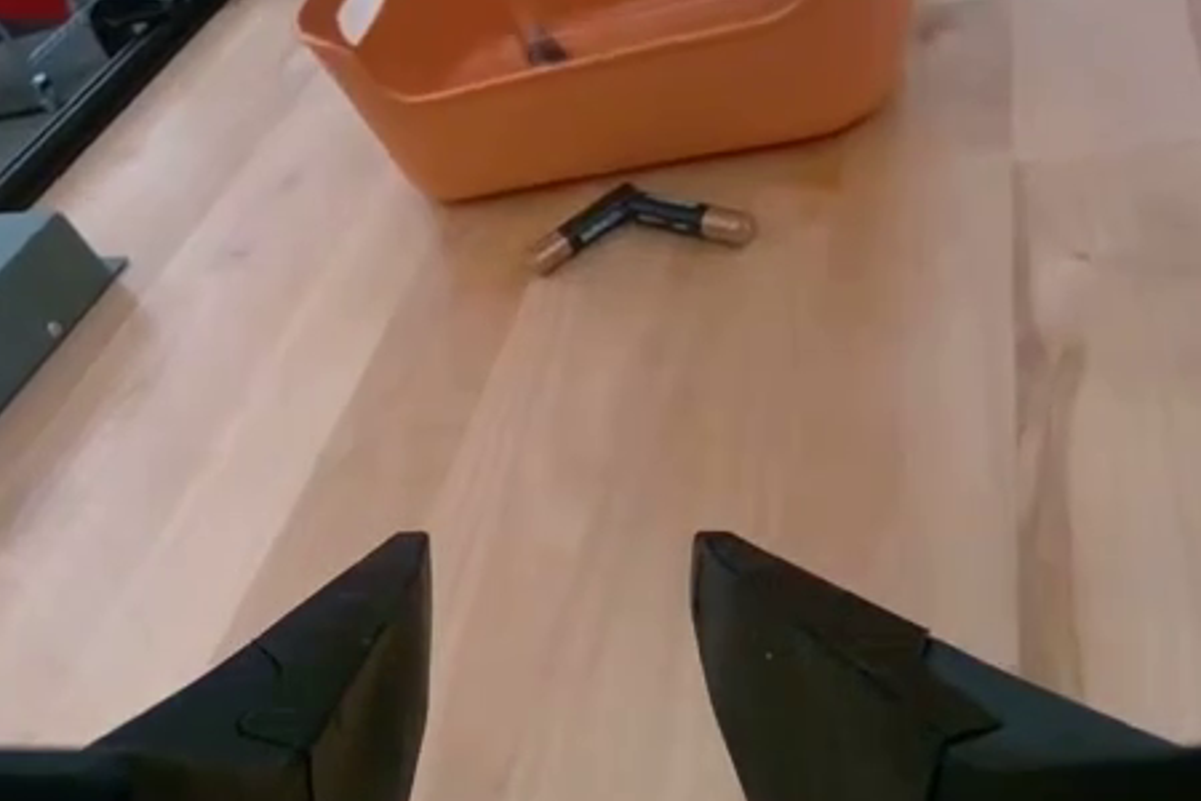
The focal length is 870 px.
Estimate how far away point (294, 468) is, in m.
0.269
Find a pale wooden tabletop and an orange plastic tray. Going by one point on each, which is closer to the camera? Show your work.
Pale wooden tabletop: pixel (1127, 473), depth ≈ 17.7 cm
Orange plastic tray: pixel (647, 73), depth ≈ 26.4 cm
Compare the depths: 17.7 < 26.4
Closer to the camera: pale wooden tabletop
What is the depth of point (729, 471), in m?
0.212
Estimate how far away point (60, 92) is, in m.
3.390
